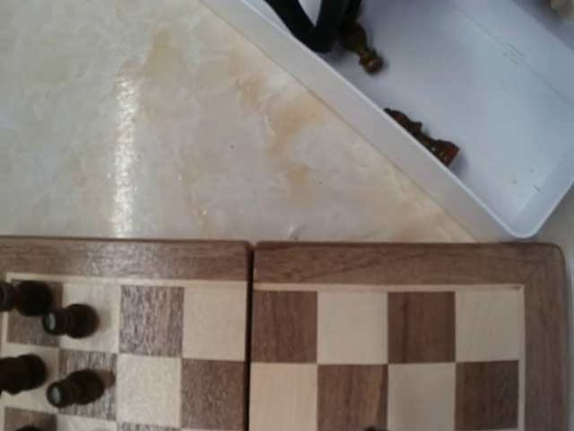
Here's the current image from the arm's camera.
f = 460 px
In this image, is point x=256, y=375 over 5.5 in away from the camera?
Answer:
yes
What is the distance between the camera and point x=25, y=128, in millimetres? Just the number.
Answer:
246
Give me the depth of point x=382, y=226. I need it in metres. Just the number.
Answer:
0.223
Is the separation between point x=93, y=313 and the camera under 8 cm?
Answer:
no
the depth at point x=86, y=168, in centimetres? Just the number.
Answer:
23.8
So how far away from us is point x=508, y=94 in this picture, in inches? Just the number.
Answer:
9.1
